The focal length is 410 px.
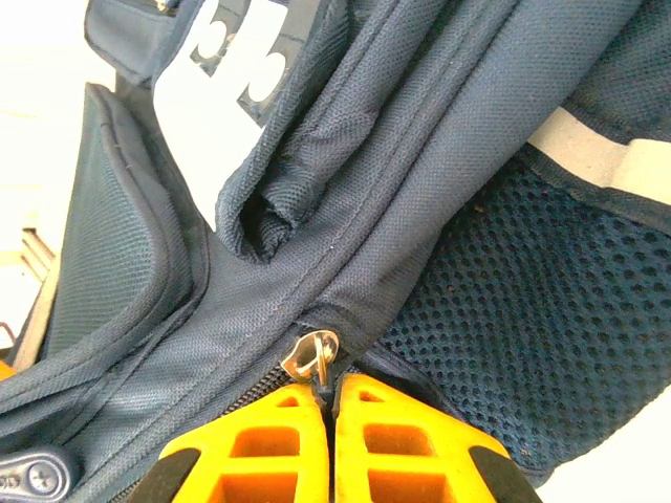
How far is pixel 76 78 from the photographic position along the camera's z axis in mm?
463

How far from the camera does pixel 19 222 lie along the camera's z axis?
636 millimetres

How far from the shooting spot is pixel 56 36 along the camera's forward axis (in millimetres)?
487

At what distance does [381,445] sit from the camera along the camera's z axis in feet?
0.239

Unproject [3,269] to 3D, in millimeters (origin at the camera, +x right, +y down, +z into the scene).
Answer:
(-536, 31, 651)

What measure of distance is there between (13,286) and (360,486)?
821 mm

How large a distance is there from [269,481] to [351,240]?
5.2 centimetres

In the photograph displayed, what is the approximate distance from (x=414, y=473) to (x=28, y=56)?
72.2cm

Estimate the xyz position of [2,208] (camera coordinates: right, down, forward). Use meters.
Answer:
(-0.505, -0.064, 0.611)

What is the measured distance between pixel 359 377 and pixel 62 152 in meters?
0.574

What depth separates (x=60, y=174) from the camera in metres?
0.526

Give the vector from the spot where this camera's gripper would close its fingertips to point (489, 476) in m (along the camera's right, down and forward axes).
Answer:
(0.020, -0.004, -0.038)

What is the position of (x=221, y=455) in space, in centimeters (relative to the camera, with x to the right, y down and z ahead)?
(-1.7, 3.1, 6.1)

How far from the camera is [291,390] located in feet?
0.270

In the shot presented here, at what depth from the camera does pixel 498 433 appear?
11.6 centimetres

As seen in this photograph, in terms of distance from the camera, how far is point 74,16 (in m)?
0.445

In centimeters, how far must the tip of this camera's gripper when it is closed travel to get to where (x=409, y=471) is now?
3.6

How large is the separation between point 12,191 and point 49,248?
0.391 feet

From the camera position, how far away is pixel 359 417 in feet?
0.237
